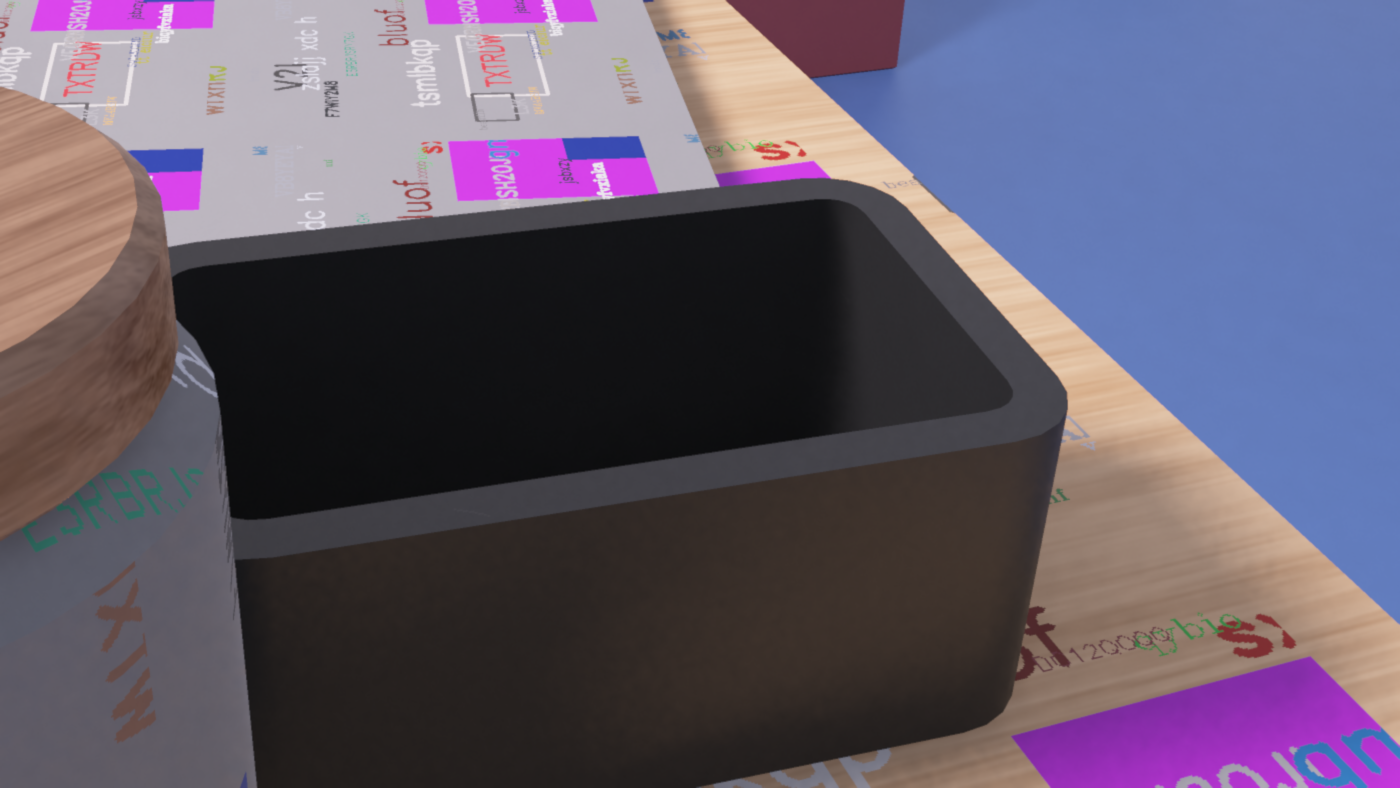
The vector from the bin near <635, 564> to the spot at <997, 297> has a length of 0.18 meters.
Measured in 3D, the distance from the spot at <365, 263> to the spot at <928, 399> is 0.09 meters.
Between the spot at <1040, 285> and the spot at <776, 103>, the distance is 1.67 meters.
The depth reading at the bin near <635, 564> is 0.25 meters.
